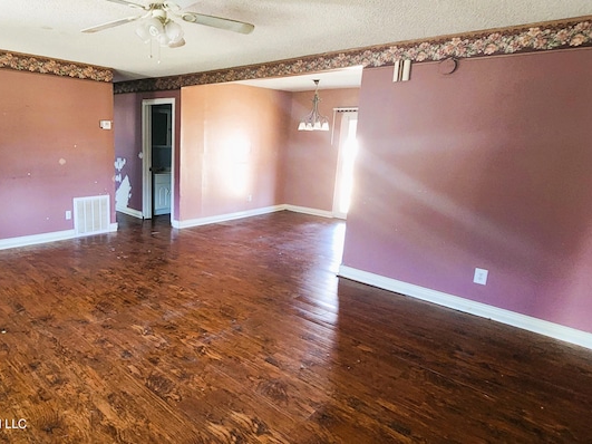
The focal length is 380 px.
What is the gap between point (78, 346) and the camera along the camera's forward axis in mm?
2519

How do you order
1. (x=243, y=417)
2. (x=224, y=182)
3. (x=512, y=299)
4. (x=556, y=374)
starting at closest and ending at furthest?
1. (x=243, y=417)
2. (x=556, y=374)
3. (x=512, y=299)
4. (x=224, y=182)

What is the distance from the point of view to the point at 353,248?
401 cm

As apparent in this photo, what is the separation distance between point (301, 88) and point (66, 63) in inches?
146

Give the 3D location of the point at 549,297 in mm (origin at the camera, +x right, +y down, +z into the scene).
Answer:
(1966, 584, 2992)

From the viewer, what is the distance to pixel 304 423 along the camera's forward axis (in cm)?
195

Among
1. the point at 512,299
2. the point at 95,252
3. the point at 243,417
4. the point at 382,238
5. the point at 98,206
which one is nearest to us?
the point at 243,417

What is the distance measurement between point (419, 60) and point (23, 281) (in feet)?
13.5

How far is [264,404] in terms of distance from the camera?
2.07 meters

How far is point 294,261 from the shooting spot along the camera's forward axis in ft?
15.0

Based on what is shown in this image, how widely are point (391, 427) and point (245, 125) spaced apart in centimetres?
562

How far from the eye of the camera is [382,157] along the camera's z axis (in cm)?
372

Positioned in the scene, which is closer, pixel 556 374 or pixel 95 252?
pixel 556 374

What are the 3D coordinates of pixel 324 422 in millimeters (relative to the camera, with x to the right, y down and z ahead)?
(148, 1024, 1962)

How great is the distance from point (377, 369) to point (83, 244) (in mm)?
4016

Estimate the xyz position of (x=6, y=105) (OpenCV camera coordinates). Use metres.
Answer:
(-3.28, -1.32, 4.30)

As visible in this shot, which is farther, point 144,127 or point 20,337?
point 144,127

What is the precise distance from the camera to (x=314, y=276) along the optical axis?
4.12 m

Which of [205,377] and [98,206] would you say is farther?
[98,206]

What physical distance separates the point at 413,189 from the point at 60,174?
14.2 ft

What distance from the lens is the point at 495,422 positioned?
203 centimetres

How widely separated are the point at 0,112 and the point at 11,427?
3860 mm

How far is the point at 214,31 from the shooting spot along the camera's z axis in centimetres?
314
